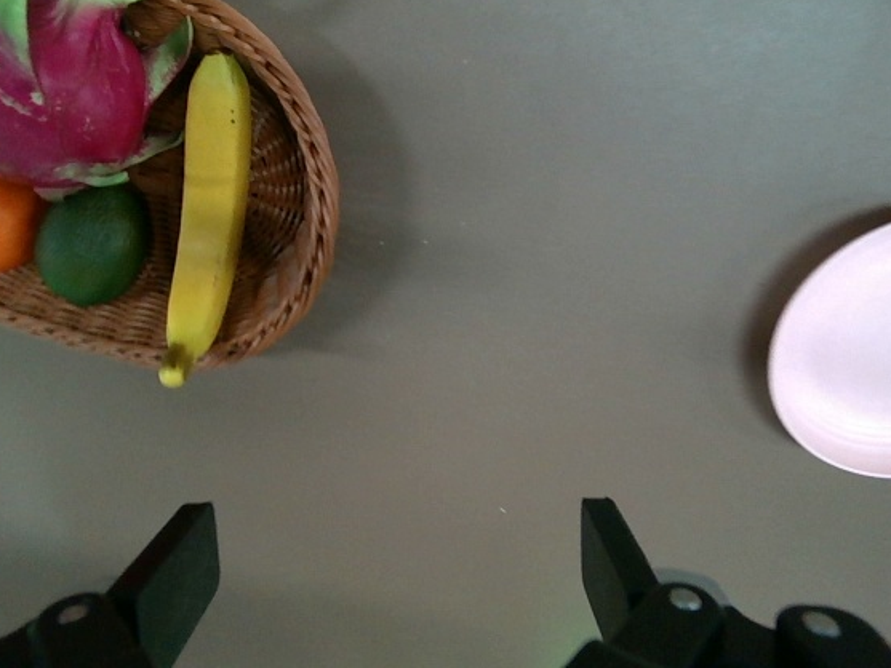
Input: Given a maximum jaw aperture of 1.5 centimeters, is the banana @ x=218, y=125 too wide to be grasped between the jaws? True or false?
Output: true
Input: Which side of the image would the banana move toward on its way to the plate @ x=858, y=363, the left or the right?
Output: right
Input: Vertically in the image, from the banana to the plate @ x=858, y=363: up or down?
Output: down
